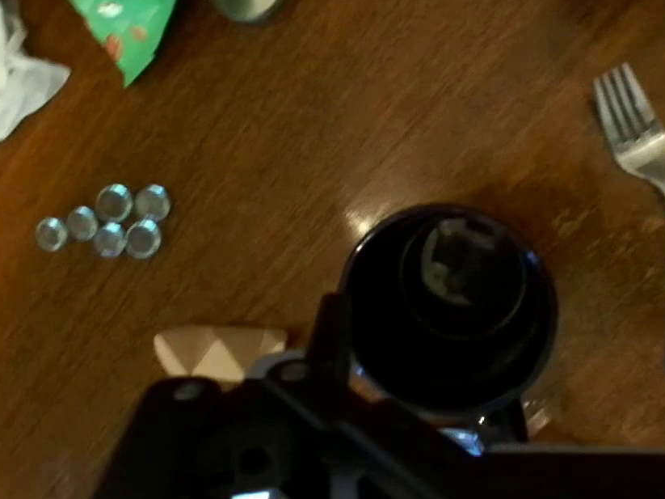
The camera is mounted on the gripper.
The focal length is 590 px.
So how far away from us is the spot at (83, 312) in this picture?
369 mm.
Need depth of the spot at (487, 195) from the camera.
297 mm.
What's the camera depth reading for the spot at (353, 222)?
318 mm.
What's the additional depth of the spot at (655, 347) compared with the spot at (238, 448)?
168 mm.
